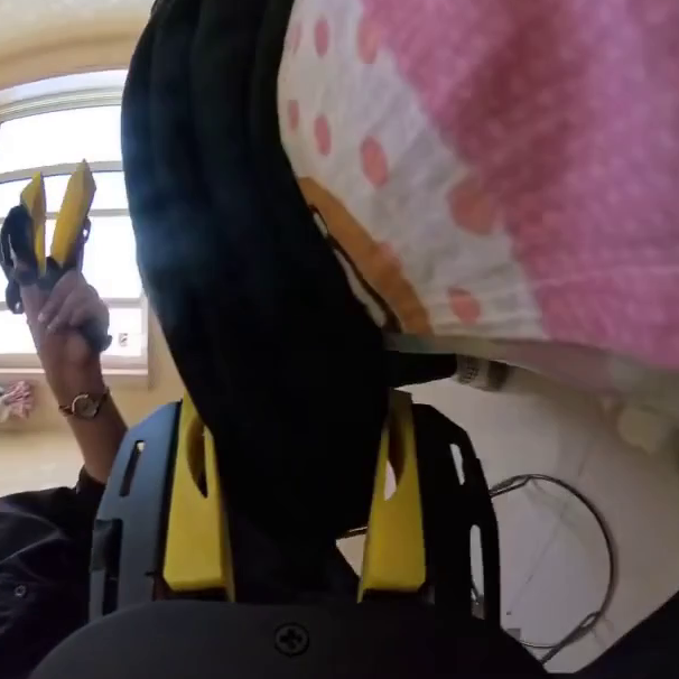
> which one closer to camera, the point at (408, 531) or the point at (127, 597)?
The point at (127, 597), it seems.
> I'm checking: the point at (383, 530) further than 4 cm from the camera? (Y/N)
Y
> Taking depth into account, what's the distance between the point at (127, 597) and the point at (408, 531)? No need to be exact.
They're about 7 cm apart.
> Find the depth of the point at (264, 631). No need to be exact.
The camera is 3 cm from the point at (264, 631).
> What's the depth to the point at (142, 565)? No need to be exact.
The camera is 5 cm from the point at (142, 565).
